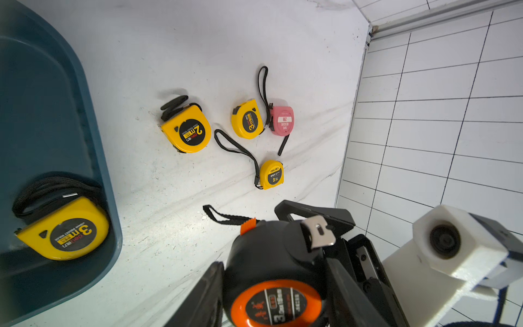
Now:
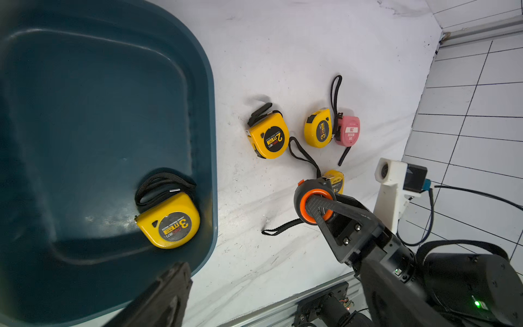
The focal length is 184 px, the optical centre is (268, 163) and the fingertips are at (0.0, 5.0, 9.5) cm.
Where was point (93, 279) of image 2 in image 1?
out of view
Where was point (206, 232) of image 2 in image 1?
[111, 240]
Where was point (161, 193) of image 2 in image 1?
[54, 199]
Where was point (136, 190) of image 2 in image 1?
[14, 200]
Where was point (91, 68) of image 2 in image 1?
out of view
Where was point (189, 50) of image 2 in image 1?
[50, 37]
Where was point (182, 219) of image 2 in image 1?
[83, 225]
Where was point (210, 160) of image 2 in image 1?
[98, 163]
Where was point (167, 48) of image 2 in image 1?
[30, 36]
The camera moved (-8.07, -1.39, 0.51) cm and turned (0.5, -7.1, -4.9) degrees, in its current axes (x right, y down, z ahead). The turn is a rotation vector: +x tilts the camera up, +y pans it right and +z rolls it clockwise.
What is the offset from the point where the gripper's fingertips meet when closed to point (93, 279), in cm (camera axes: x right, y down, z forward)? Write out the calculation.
In image 1: out of view, so can't triangulate
Depth ≈ 18.9 cm
Right of the camera ≈ -18.1 cm
Down from the camera ≈ 11.2 cm
Offset = (right, down, depth) - fingertips = (-18.1, 11.2, 18.9) - (0.0, 5.0, 9.5) = (-18.1, 6.2, 9.4) cm
Is that point where the fingertips would close? no
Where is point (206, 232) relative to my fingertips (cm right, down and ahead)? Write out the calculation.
In image 1: (111, 240)
Lens distortion: small
Corrected for the turn = (111, 240) rotated by (-0.5, 7.1, 4.9) degrees = (141, 223)
Disparity in x = 141 - 206 = -65 px
Pixels from centre = 141 - 268 = -127 px
Depth = (focal length * move right - pixels from centre * move ahead) / disparity = (184 * (-8.07) - (-127) * 0.51) / (-65) = (-1484.88 - (-64.77)) / (-65) = -1420.11 / (-65) = 21.8 cm
Right of the camera ≈ -7.4 cm
Down from the camera ≈ 7.7 cm
Offset = (right, down, depth) - fingertips = (-7.4, 7.7, 21.8) - (0.0, 5.0, 9.5) = (-7.4, 2.7, 12.3) cm
Is that point where the fingertips would close? no
